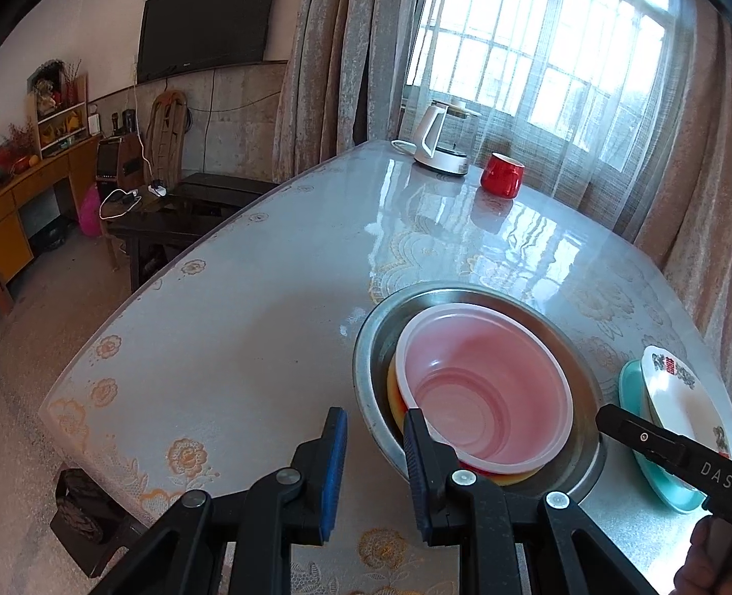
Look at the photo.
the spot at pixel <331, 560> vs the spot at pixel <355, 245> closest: spot at pixel <331, 560>
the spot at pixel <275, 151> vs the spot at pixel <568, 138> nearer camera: spot at pixel <568, 138>
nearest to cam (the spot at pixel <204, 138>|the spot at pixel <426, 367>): spot at pixel <426, 367>
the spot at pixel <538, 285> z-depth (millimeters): 366
